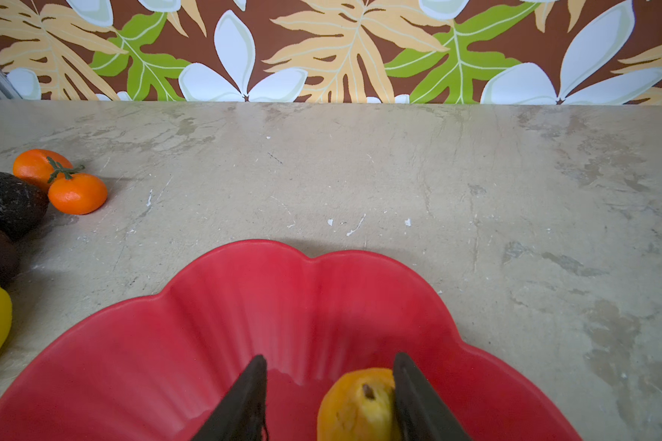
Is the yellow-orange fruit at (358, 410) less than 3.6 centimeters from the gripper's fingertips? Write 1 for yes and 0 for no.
1
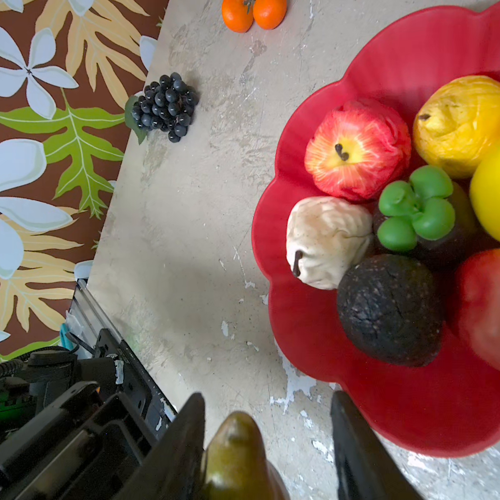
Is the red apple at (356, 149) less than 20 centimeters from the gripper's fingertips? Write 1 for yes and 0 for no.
1
